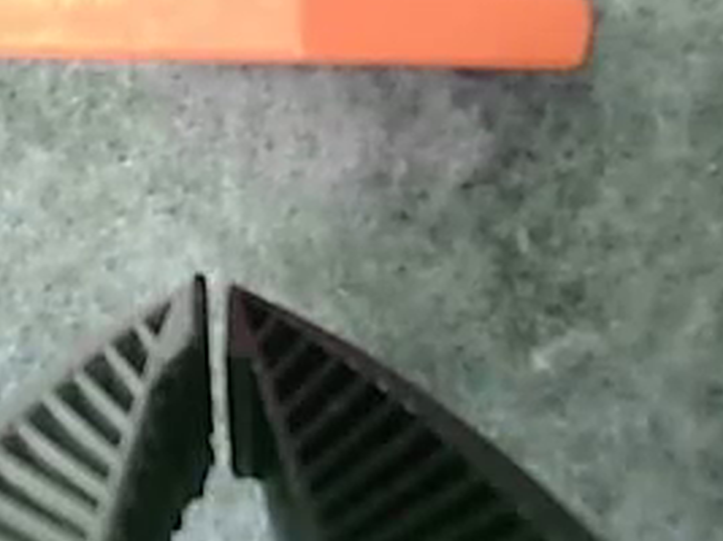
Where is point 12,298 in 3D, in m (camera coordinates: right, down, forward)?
(-0.048, 0.004, 0.166)

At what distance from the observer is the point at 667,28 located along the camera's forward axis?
137 mm

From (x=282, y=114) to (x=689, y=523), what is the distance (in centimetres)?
6.8

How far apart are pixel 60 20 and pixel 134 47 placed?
0.035ft

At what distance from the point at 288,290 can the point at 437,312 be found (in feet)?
0.064

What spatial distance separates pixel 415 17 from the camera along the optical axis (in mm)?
131

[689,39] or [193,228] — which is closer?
[689,39]

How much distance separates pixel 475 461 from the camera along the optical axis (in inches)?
4.13

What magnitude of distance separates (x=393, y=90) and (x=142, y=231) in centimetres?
3.9

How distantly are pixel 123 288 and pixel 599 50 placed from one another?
0.225ft

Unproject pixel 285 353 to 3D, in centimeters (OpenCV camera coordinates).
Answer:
(-0.8, 0.8, 12.6)

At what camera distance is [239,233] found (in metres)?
0.156

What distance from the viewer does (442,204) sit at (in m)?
0.148

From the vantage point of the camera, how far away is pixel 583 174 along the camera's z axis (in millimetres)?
142

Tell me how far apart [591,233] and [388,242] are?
25mm

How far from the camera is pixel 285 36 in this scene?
0.427ft

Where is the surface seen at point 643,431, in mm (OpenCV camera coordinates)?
(33, 19, 146)

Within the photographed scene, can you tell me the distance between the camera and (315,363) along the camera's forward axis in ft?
0.401

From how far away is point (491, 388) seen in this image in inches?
5.92
